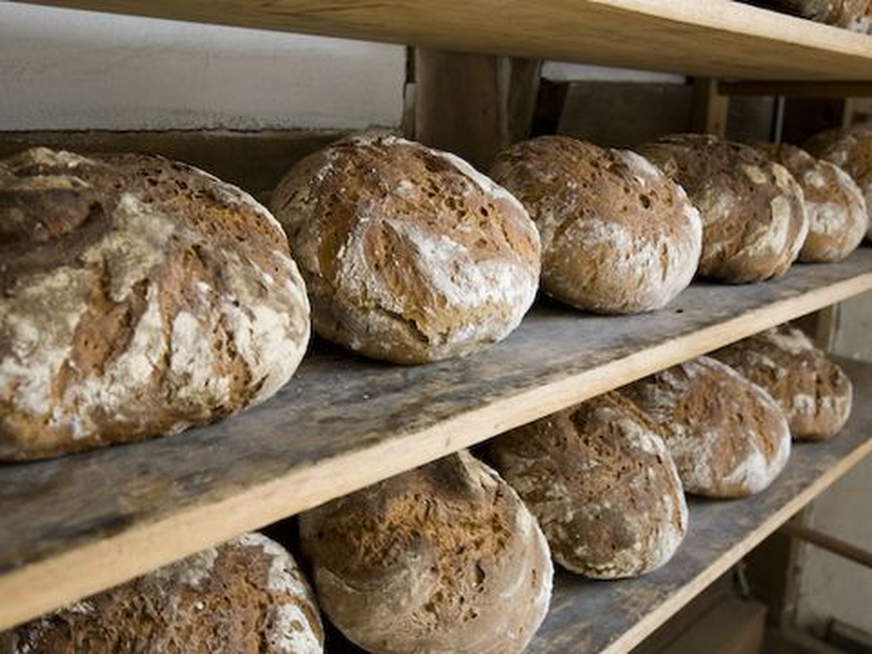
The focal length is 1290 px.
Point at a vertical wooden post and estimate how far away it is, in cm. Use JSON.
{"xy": [473, 102], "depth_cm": 170.0}
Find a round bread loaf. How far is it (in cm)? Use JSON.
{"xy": [407, 249], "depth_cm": 117.3}
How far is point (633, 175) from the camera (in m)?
1.412
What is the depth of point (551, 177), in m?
1.378
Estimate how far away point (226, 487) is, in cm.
99.1
